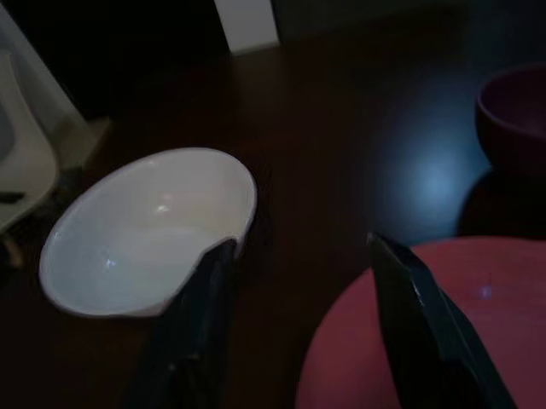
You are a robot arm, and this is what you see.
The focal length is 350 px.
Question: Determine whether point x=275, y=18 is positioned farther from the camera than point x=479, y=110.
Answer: Yes

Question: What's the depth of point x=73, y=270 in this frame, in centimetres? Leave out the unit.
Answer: 23.9

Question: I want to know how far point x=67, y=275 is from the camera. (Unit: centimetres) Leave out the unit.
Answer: 23.1

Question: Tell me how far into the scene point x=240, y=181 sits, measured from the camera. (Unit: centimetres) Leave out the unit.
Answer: 25.2

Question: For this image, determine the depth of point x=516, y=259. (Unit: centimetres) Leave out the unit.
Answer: 18.5

